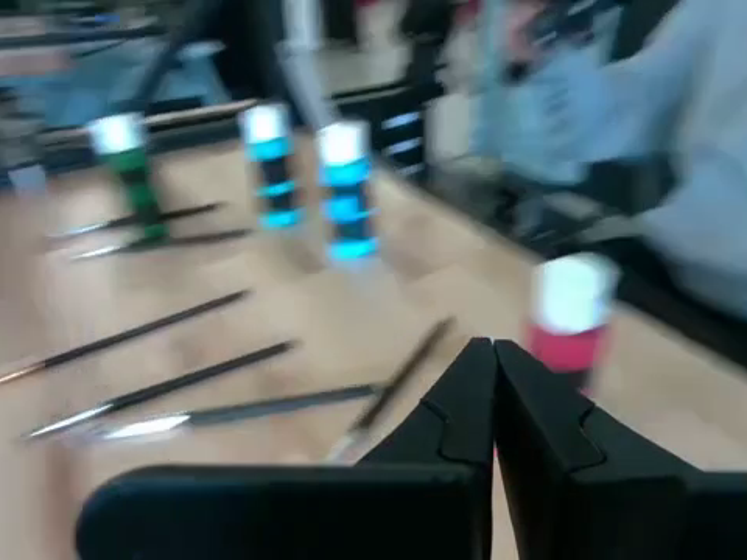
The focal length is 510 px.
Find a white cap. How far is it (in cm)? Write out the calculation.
Location: (576, 279)
Edge pixels: (575, 255), (575, 333)
Size in pixels = 333 - 255 = 78 px
True size ≈ 3.2 cm
Distance from the camera = focal length * true size / size in pixels = 510 * 3.2 / 78 = 20.9 cm
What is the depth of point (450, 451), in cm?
6.1
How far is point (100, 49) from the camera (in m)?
1.504
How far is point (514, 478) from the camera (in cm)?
8.1
